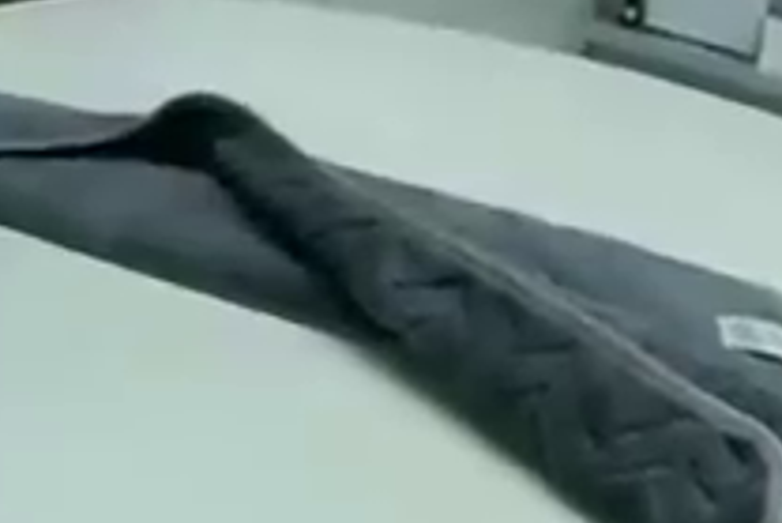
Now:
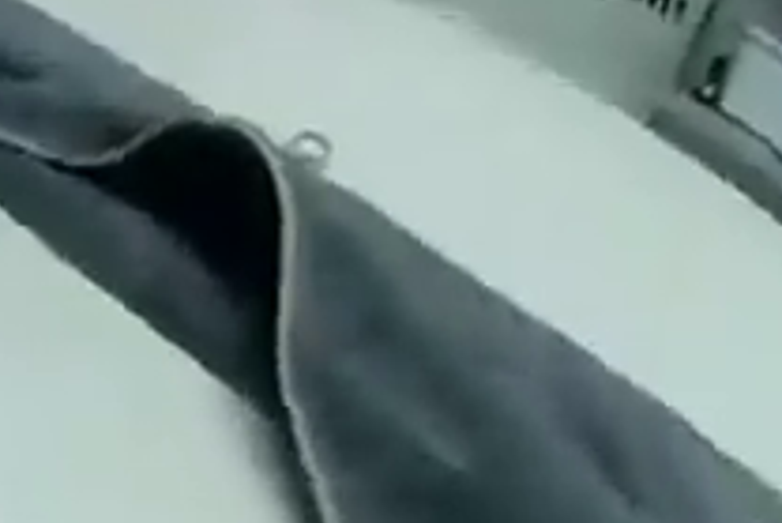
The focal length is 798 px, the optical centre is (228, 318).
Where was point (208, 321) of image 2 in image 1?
[197, 259]
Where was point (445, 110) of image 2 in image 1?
[371, 83]
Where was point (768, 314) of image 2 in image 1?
[716, 166]
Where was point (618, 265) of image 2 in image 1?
[557, 158]
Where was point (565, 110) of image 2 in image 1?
[486, 58]
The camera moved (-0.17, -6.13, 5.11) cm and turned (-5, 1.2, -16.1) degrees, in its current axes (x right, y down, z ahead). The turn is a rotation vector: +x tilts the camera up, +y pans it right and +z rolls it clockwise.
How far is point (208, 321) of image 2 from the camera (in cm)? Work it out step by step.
Match in image 1: (197, 259)
Lens distortion: small
With the camera's turn undone = (197, 259) rotated by (5, -1.2, 16.1) degrees = (208, 180)
Parallax in y = 180 - 321 = -141 px
Pixels from centre = 180 - 318 = -138 px
Depth = (focal length * move down - pixels from centre * move ahead) / parallax = (798 * (-6.13) - (-138) * 5.11) / (-141) = (-4891.74 - (-705.18)) / (-141) = -4186.56 / (-141) = 29.7 cm
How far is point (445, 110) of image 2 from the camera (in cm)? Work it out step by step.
Match in image 1: (371, 83)
Lens distortion: too large to triangulate
Estimated depth ≈ 66.1 cm
